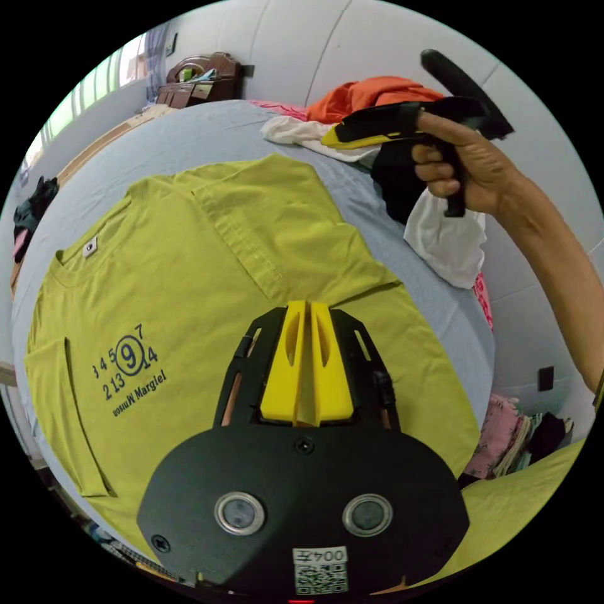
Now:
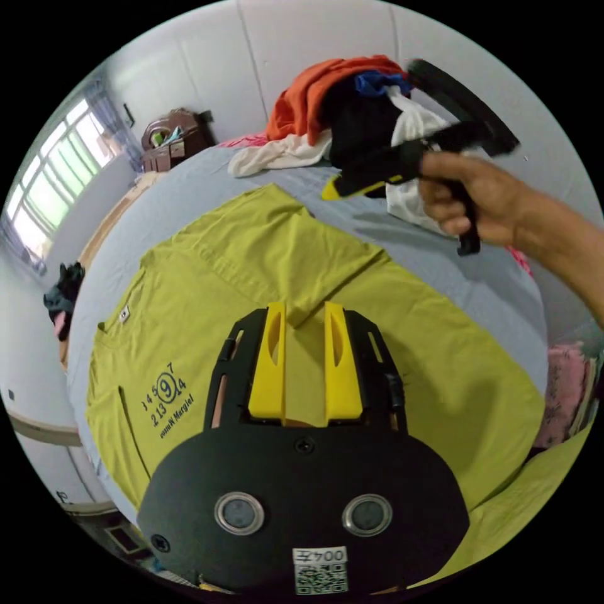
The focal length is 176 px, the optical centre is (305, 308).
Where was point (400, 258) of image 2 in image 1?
[404, 283]
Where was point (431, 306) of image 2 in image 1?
[419, 332]
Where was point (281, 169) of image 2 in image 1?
[315, 152]
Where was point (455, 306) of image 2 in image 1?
[435, 338]
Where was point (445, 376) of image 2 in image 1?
[417, 393]
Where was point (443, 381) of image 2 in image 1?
[415, 397]
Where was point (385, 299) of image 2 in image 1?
[388, 316]
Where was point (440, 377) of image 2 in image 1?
[413, 393]
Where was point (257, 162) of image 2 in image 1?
[294, 134]
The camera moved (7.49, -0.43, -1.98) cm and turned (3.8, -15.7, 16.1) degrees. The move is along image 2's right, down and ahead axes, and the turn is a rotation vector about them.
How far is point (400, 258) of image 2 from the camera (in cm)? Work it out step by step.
In image 1: (404, 283)
Lens distortion: too large to triangulate
Estimated depth ≈ 24.2 cm
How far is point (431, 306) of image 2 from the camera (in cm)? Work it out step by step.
In image 1: (419, 332)
Lens distortion: too large to triangulate
Estimated depth ≈ 20.7 cm
